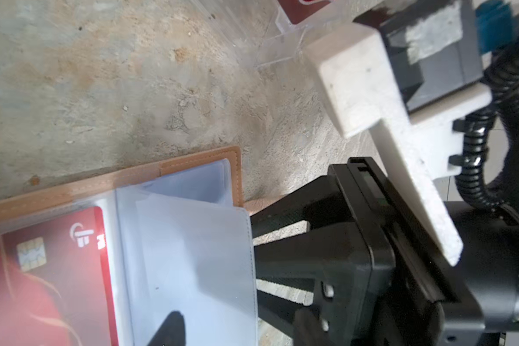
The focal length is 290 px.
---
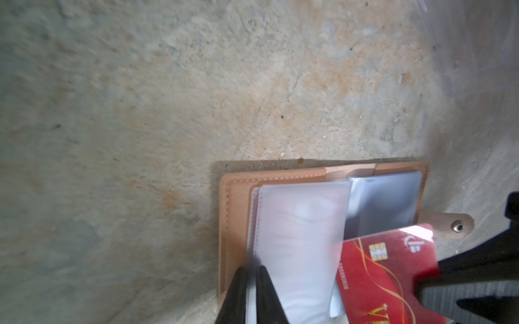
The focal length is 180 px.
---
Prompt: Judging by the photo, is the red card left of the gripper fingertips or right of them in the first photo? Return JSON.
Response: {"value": "left"}

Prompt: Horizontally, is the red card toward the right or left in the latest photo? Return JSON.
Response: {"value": "right"}

